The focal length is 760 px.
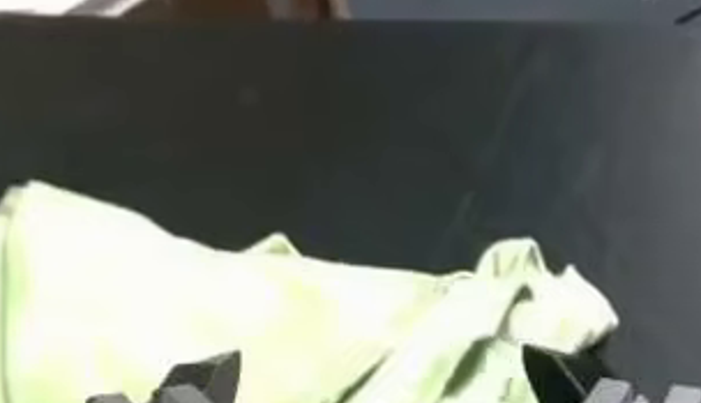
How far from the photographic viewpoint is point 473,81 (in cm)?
45.6

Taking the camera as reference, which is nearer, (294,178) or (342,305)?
(342,305)

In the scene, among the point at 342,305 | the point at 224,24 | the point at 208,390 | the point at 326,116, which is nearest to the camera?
the point at 208,390

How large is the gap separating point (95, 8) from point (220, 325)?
64.3 centimetres

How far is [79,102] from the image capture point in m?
0.528

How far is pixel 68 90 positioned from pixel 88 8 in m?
0.289

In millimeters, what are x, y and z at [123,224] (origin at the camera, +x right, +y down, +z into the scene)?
(-92, 9, 307)

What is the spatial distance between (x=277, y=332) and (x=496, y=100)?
0.737 ft

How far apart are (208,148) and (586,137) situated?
0.697 feet

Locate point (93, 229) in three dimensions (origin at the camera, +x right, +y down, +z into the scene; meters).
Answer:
(-0.103, 0.011, 0.304)

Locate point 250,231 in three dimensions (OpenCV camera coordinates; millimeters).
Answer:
(-49, 14, 371)

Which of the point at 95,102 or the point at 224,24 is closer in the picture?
the point at 95,102

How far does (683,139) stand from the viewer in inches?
14.56

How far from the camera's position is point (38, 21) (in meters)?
0.693

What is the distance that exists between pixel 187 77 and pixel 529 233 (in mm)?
296

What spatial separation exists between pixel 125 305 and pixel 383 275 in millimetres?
96

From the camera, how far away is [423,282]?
0.288m

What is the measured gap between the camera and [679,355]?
0.266 metres

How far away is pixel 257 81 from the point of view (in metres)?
0.507

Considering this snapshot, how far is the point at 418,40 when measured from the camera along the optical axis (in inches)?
20.25

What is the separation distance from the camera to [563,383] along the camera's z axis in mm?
210

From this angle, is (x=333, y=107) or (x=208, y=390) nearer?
(x=208, y=390)

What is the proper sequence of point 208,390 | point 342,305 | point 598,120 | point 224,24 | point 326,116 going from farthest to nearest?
1. point 224,24
2. point 326,116
3. point 598,120
4. point 342,305
5. point 208,390
